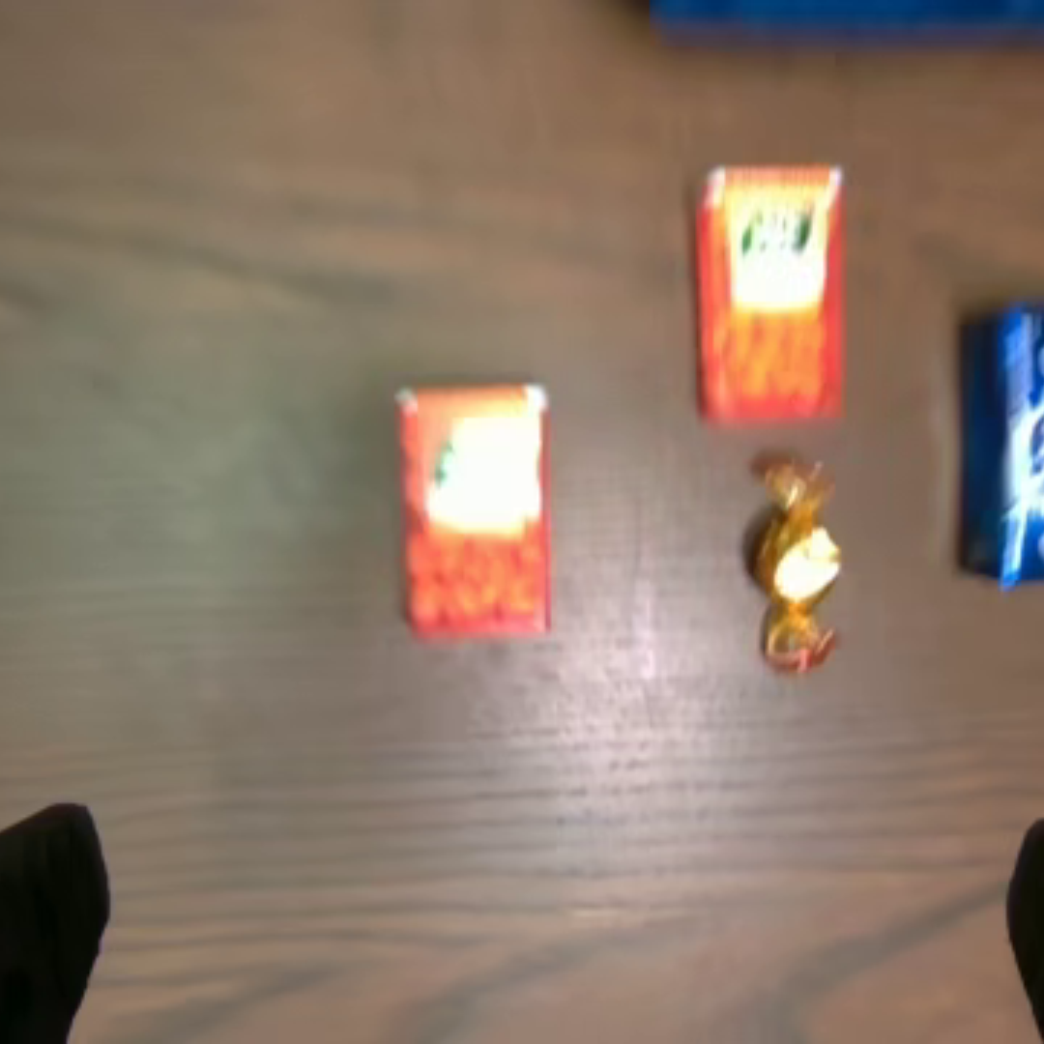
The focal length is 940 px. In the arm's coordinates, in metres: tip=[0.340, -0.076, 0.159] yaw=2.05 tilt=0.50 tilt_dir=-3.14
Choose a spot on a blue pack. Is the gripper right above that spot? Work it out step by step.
Blue pack: at (1042, 361)
Where the gripper would land: (428, 637)
Error right in the image ≈ 0.166 m
Error up in the image ≈ 0.079 m
Image right, in the arm's axes = (cos(yaw), sin(yaw)) = (cos(2.05), sin(2.05)) = (-0.461, 0.887)
Image up, in the arm's axes = (-sin(yaw), cos(yaw)) = (-0.887, -0.461)
Move = error right × image right + error up × image up = 0.166 × (-0.461, 0.887) + 0.079 × (-0.887, -0.461) = (-0.147, 0.111) m
Goal = tip + move = (0.340, -0.076) + (-0.147, 0.111) = (0.193, 0.035) m
Distance to move = √((-0.147)² + 0.111²) = 0.184 m
Lined up (within 0.02 m)? 0.184 ≥ 0.02, so no
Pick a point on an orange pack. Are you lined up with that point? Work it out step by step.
Orange pack: at (772, 349)
Where the gripper would land: (428, 637)
Error right in the image ≈ 0.096 m
Error up in the image ≈ 0.082 m
Image right, in the arm's axes = (cos(yaw), sin(yaw)) = (cos(2.05), sin(2.05)) = (-0.461, 0.887)
Image up, in the arm's axes = (-sin(yaw), cos(yaw)) = (-0.887, -0.461)
Move = error right × image right + error up × image up = 0.096 × (-0.461, 0.887) + 0.082 × (-0.887, -0.461) = (-0.117, 0.047) m
Goal = tip + move = (0.340, -0.076) + (-0.117, 0.047) = (0.223, -0.029) m
Distance to move = √((-0.117)² + 0.047²) = 0.126 m
Lined up (within 0.02 m)? 0.126 ≥ 0.02, so no
